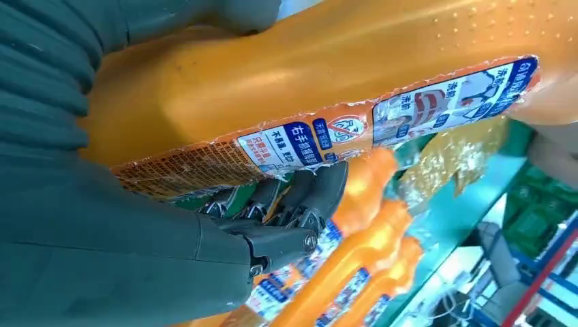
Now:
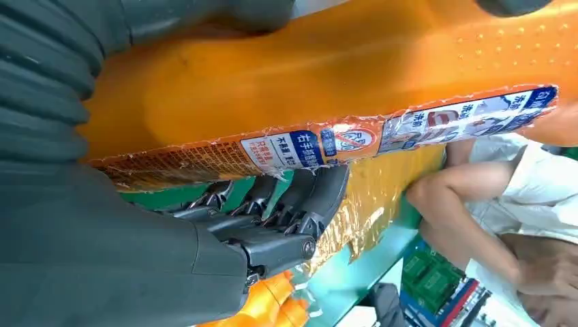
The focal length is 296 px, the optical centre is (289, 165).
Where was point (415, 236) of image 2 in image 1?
[523, 165]
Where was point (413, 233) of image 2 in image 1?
[521, 161]
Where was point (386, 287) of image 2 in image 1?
[489, 226]
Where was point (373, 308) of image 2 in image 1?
[478, 247]
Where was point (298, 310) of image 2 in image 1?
[414, 245]
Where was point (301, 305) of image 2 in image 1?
[415, 240]
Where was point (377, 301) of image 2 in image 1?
[483, 239]
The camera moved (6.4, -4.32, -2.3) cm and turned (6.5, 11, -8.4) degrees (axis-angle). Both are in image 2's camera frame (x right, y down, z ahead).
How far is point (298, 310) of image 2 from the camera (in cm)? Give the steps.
Match in image 1: (414, 245)
Lens distortion: small
Corrected for the turn = (414, 245) rotated by (-6.5, -11, 8.4) degrees = (340, 290)
Shift in x = 340 - 298 = 42 px
Pixels from centre = 340 - 289 = 51 px
Depth = (focal length * move right - pixels from centre * move ahead) / shift = (296 * 6.4 - 51 * (-2.3)) / 42 = (1894.4 - (-117.3)) / 42 = 2011.7 / 42 = 47.9 cm
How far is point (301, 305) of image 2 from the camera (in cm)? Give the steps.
Match in image 1: (415, 240)
Lens distortion: small
Corrected for the turn = (415, 240) rotated by (-6.5, -11, 8.4) degrees = (342, 285)
Shift in x = 342 - 301 = 41 px
Pixels from centre = 342 - 289 = 53 px
Depth = (focal length * move right - pixels from centre * move ahead) / shift = (296 * 6.4 - 53 * (-2.3)) / 41 = (1894.4 - (-121.9)) / 41 = 2016.3 / 41 = 49.2 cm
